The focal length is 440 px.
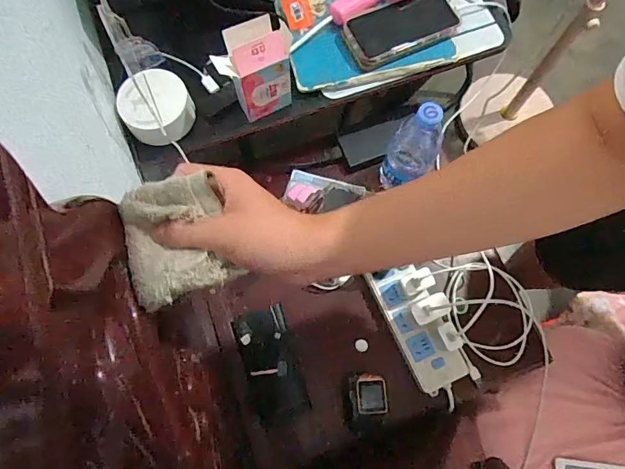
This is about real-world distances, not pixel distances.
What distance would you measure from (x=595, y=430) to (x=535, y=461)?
116mm

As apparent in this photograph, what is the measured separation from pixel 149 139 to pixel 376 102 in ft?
1.25

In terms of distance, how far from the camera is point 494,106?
4.367 ft

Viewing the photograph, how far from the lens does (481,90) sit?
1316 millimetres

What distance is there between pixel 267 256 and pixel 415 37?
18.32 inches

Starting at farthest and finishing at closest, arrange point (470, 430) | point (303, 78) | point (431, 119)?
1. point (470, 430)
2. point (303, 78)
3. point (431, 119)

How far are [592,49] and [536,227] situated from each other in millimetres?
1608

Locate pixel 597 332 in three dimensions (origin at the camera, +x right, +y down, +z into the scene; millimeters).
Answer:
(506, 173, 773)

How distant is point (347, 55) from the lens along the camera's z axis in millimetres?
611

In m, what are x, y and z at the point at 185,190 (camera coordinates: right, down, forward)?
(-0.088, -0.030, 0.303)

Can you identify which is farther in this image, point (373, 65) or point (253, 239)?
point (373, 65)

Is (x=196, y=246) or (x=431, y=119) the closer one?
(x=196, y=246)

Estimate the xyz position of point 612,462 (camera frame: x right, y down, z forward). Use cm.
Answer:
(47.0, 35.6, 68.3)

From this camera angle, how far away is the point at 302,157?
710 mm

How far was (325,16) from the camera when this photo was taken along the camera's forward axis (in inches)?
24.67

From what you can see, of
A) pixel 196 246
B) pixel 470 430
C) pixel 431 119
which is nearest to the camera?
pixel 196 246

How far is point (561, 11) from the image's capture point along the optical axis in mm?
1727

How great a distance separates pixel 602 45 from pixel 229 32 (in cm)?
159.4

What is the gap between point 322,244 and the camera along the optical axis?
1.047 ft

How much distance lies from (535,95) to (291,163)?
98.1 cm

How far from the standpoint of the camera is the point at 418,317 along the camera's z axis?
1.885 ft

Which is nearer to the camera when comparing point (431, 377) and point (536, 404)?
point (431, 377)

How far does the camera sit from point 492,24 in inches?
25.85
